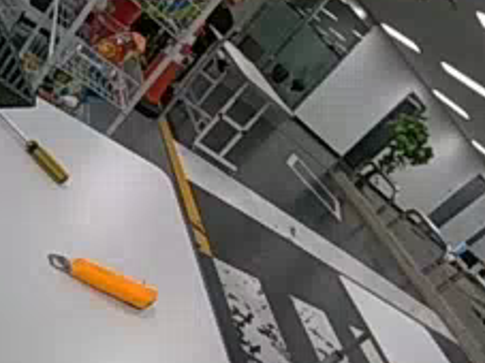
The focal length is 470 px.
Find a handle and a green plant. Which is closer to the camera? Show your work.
Handle: at (122, 289), depth ≈ 59.4 cm
Green plant: at (409, 152), depth ≈ 763.8 cm
Comparison: 59.4 < 763.8
Closer to the camera: handle
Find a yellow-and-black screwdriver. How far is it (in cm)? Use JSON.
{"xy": [35, 150], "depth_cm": 68.9}
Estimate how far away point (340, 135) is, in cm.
783.0
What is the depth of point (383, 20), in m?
7.27
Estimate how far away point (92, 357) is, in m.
0.51
